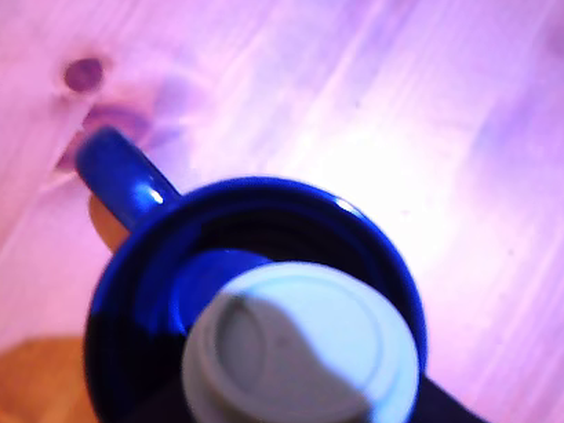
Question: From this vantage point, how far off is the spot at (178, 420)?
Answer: The spot at (178, 420) sits about 0.095 metres away.

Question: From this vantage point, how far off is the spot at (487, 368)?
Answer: The spot at (487, 368) sits about 0.244 metres away.

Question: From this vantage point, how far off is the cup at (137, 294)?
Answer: The cup at (137, 294) sits about 0.168 metres away.

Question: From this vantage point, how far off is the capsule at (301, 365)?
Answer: The capsule at (301, 365) sits about 0.084 metres away.

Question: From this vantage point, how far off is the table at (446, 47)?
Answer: The table at (446, 47) sits about 0.257 metres away.

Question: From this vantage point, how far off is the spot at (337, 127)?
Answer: The spot at (337, 127) sits about 0.251 metres away.

